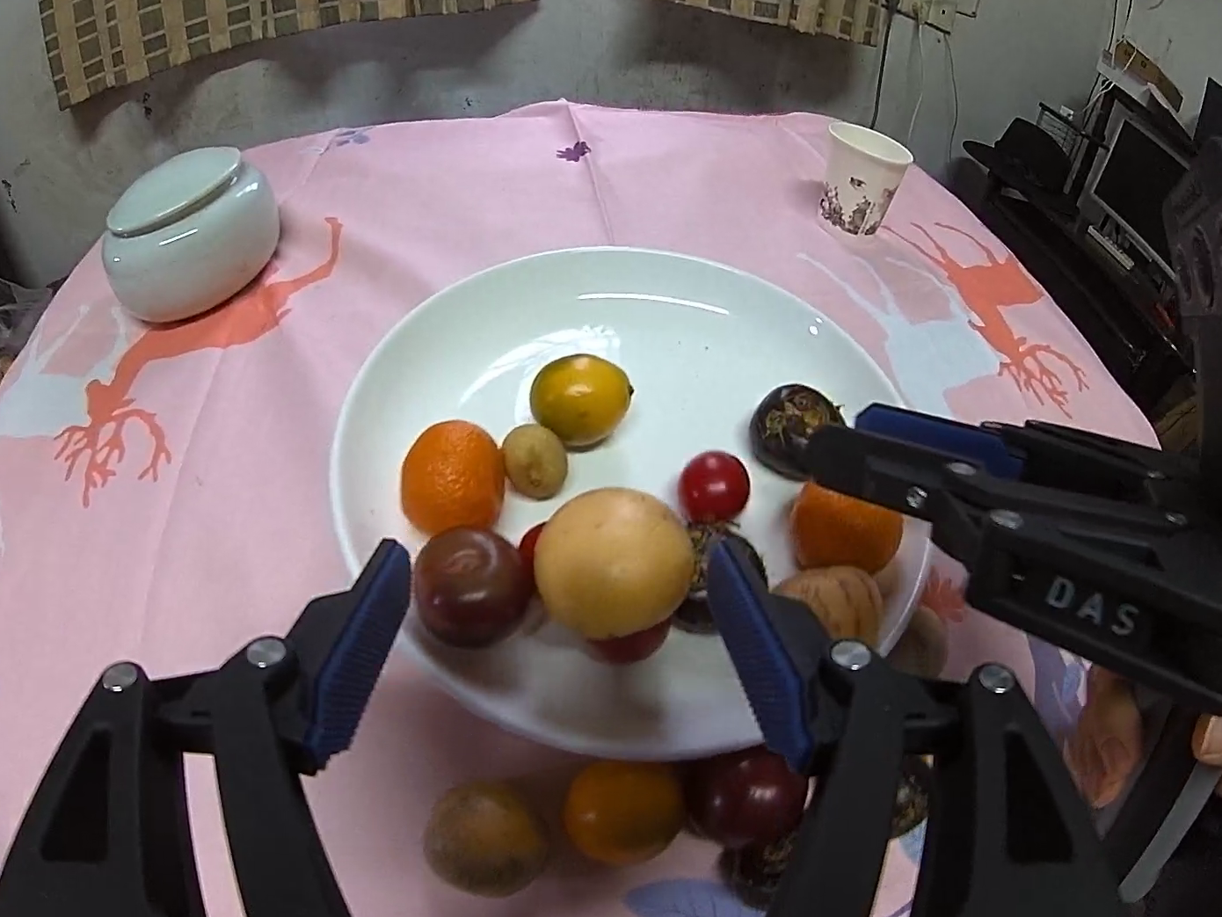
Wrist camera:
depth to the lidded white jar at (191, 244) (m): 0.27
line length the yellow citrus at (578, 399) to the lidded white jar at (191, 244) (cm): 26
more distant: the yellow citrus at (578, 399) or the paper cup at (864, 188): paper cup
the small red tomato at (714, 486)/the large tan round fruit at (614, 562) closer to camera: large tan round fruit
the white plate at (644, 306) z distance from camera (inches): 11
